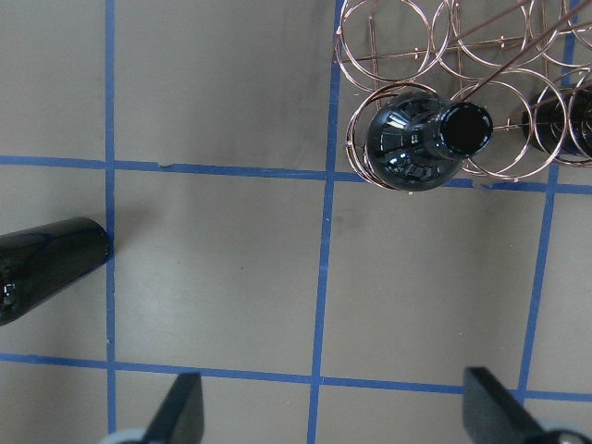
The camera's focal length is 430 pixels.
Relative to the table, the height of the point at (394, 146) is 6.9 in.
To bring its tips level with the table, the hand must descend 12.5 in.
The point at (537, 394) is 0.0 in above the table.
